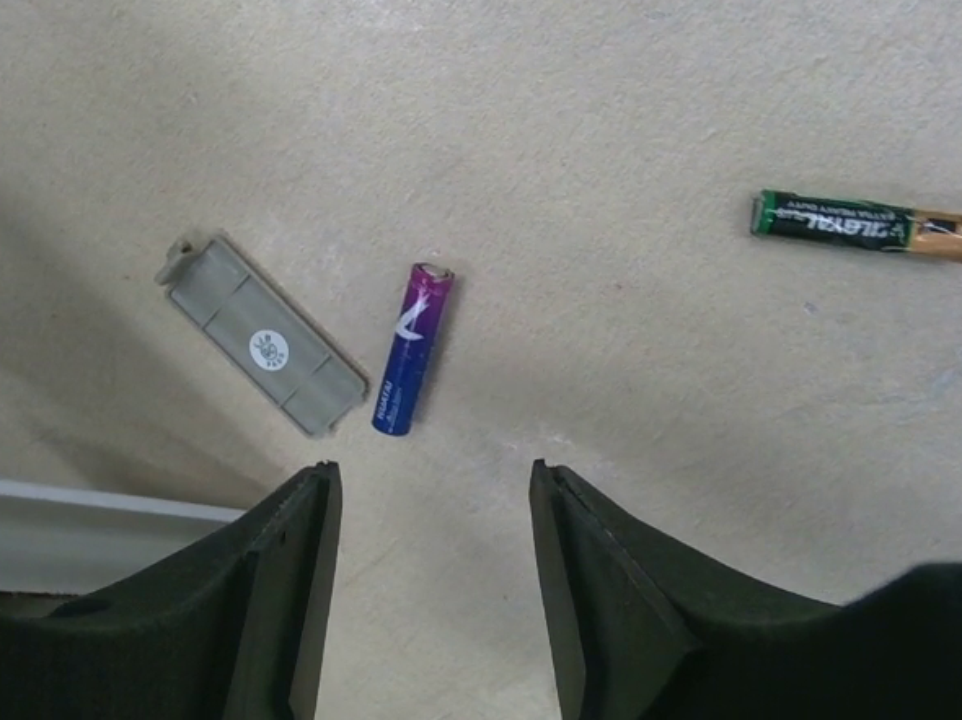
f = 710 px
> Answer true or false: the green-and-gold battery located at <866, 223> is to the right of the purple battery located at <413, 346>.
true
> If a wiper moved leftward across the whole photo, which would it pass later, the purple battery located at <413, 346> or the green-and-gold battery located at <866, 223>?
the purple battery
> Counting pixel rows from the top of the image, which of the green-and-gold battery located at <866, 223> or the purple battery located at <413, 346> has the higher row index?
the purple battery
